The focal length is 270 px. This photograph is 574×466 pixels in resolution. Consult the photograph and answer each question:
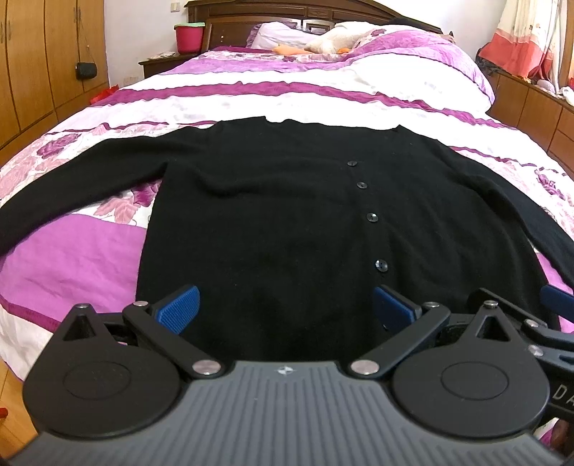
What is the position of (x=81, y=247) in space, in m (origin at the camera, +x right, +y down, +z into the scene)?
(-0.202, 0.022, 0.207)

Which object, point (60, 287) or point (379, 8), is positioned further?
point (379, 8)

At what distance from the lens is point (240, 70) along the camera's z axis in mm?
992

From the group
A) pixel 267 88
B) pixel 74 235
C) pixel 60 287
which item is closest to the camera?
pixel 60 287

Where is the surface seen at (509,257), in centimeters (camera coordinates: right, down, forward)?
(25.4, 3.7, 22.4)

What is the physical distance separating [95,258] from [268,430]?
238 mm

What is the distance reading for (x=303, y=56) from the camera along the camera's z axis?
1.294 metres

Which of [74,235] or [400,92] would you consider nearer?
[74,235]

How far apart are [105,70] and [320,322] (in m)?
2.859

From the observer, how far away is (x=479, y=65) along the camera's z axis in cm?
163.4

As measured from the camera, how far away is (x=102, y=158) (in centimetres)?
30.1

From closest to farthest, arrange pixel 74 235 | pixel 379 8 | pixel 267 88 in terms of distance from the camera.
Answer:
pixel 74 235 → pixel 267 88 → pixel 379 8

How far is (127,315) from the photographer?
7.9 centimetres

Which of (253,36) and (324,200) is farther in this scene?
(253,36)

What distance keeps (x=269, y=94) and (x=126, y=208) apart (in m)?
0.481

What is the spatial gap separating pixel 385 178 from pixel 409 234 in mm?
96

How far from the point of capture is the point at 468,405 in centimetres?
3.8

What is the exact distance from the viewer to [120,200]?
0.259 m

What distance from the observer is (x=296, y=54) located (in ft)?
4.506

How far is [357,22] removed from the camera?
1260 millimetres

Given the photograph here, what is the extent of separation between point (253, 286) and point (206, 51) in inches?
83.73

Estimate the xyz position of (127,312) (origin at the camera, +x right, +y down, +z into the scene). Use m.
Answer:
(-0.057, 0.032, 0.080)

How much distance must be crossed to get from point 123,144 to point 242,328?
30.1 centimetres
